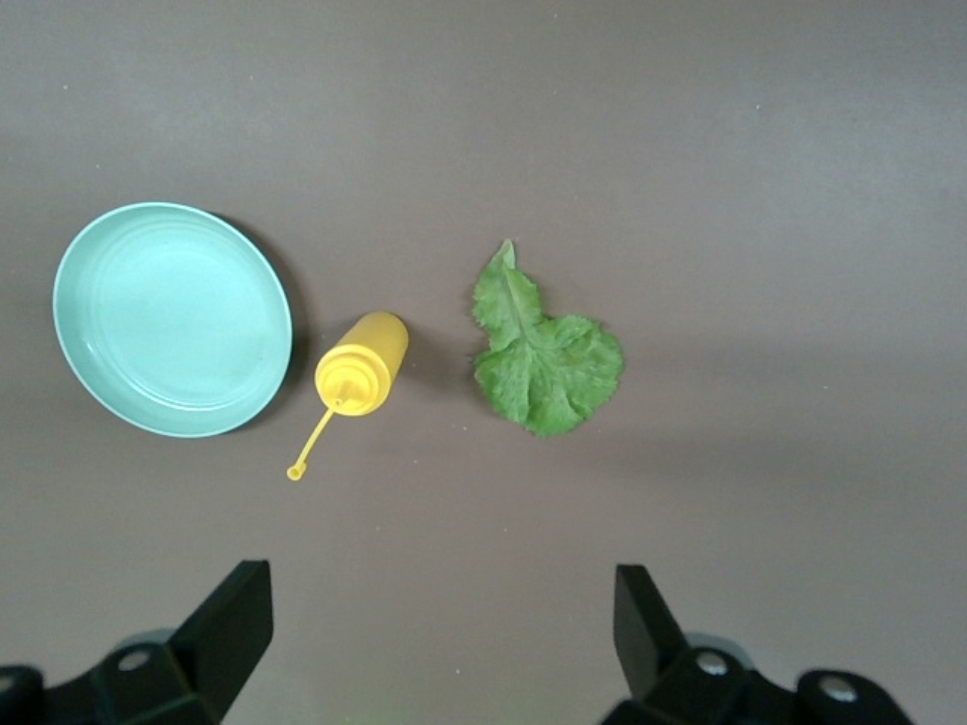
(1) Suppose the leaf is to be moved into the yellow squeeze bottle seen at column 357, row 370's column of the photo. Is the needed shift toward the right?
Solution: no
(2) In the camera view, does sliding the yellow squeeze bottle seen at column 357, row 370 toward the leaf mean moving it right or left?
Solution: right
